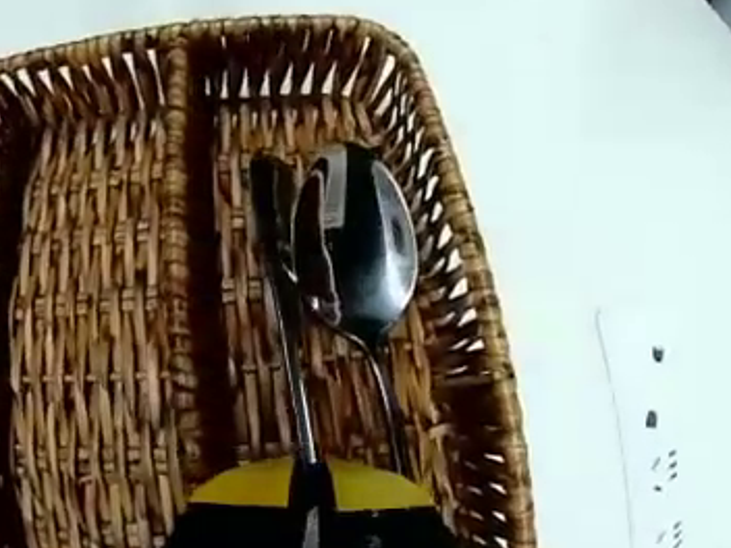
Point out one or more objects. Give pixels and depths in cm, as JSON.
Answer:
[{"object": "spoon", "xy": [364, 237], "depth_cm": 13.7}, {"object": "utensil", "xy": [285, 297], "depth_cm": 14.2}]

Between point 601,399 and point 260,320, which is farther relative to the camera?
point 601,399

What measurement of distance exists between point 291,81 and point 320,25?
31 mm

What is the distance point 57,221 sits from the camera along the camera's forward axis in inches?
5.65

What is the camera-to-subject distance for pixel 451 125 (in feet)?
0.681

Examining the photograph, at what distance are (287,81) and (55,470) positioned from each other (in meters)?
0.176

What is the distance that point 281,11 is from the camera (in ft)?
0.704

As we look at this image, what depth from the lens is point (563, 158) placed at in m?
0.219

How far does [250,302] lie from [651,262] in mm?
212

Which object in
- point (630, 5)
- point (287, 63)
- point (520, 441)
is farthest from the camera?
point (630, 5)

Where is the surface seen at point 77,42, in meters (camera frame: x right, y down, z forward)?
(-0.104, -0.089, 0.122)

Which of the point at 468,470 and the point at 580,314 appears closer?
the point at 468,470

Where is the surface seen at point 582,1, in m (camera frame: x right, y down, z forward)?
(0.208, -0.244, 0.309)

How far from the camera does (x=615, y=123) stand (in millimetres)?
246

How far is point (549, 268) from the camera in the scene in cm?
19.1

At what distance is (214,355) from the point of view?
0.134 metres

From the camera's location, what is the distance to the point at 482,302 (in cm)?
11.9

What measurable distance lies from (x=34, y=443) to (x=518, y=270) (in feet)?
0.675
